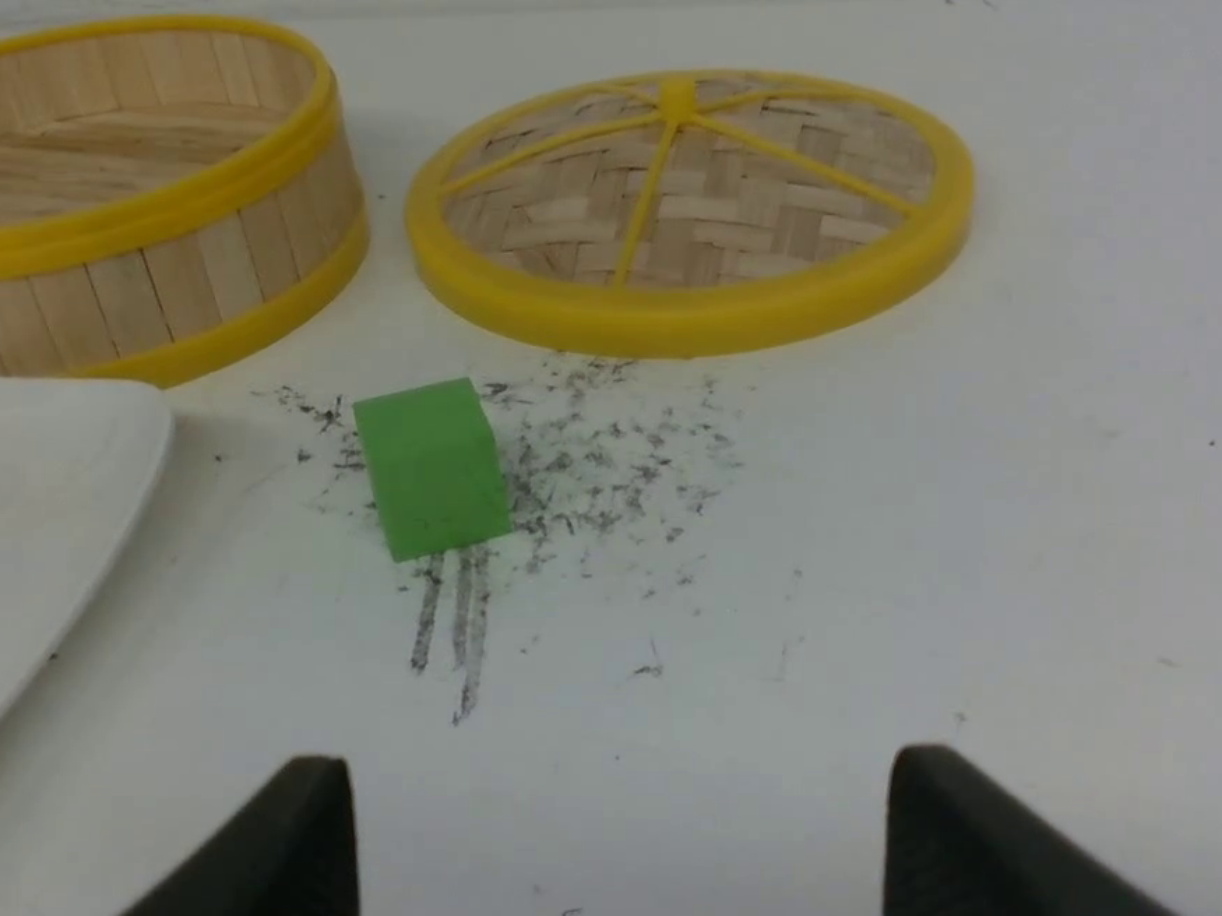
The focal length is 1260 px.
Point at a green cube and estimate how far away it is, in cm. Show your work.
Pixel: (421, 426)
Edge pixels: (414, 389), (453, 547)
Apparent size = sqrt((453 - 414)^2 + (547 - 389)^2) = 163 px
Physical size: about 4.7 cm
Depth = focal length * physical size / apparent size = 1260 * 4.7 / 163 = 36.3 cm
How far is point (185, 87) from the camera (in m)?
0.58
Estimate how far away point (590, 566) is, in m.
0.35
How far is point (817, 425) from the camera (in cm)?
39.0
